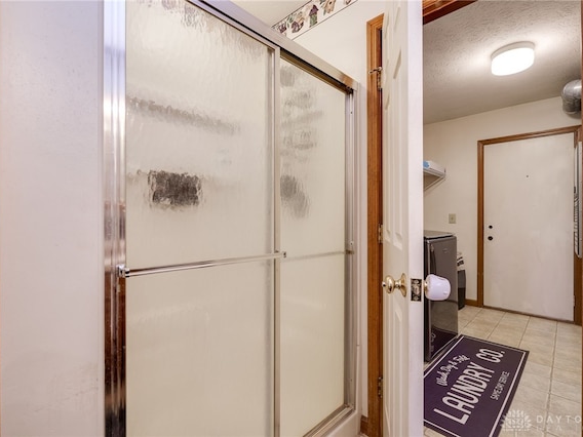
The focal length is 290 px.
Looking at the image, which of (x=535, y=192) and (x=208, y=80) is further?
(x=535, y=192)

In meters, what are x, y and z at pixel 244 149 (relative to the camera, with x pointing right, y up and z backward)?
(-0.18, 0.27, -1.12)

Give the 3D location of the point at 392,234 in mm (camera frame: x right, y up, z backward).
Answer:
(410, -65, -1191)

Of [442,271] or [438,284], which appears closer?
[438,284]

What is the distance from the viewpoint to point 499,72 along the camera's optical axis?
2470mm

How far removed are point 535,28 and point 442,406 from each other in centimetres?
274

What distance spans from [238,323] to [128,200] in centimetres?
61

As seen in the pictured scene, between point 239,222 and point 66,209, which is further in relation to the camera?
point 239,222

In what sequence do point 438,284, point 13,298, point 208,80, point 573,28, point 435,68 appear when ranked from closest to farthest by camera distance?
point 13,298 < point 438,284 < point 208,80 < point 573,28 < point 435,68

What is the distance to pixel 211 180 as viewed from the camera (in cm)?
102

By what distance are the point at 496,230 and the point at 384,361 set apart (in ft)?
10.2

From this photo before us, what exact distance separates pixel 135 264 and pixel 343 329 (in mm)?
1213

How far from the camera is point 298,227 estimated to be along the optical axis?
1398mm

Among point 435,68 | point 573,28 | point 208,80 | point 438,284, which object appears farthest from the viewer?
point 435,68

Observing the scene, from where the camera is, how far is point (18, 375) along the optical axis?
63cm

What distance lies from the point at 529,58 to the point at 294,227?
8.12 ft

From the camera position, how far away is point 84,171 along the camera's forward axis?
0.70 metres

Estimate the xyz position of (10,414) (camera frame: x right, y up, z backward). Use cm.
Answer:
(-62, -43, -63)

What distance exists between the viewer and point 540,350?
266 cm

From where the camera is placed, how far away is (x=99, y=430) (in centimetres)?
74

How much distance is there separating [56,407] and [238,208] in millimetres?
738

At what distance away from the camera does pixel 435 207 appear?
4191mm

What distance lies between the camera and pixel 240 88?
111 cm
